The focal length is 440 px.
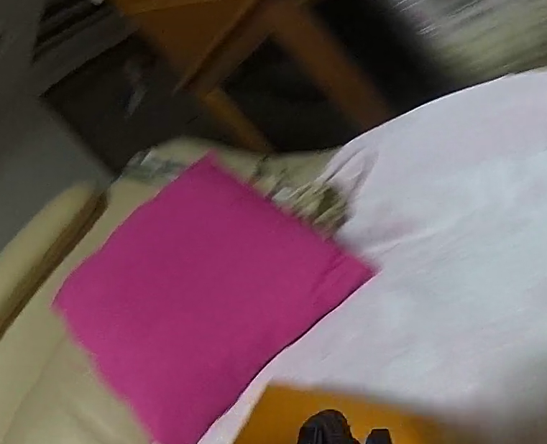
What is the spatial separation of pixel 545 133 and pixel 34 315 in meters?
0.905

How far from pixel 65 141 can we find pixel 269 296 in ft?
14.613

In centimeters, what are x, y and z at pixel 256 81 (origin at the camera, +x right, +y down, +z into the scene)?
(-4.9, -34.6, 104.8)

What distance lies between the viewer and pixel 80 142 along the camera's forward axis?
4.377 m

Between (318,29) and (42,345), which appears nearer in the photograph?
(42,345)

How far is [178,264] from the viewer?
614 mm

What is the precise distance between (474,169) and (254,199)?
320 millimetres

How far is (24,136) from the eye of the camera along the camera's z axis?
13.312 ft

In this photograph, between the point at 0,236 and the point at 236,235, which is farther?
the point at 0,236

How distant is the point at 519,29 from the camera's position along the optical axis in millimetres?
795

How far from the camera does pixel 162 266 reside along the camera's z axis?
0.619 metres

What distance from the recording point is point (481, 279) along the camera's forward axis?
0.374 metres

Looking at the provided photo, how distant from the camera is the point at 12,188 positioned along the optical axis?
3.891 m

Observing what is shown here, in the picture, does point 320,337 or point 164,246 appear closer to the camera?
point 320,337

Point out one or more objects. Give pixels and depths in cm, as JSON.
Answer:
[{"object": "cream sofa", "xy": [1, 414], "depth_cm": 66.8}]

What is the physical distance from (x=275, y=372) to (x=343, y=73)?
2.139 ft

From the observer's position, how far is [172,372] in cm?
53.9

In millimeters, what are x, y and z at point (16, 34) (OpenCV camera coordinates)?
(-2234, -1743, 3140)
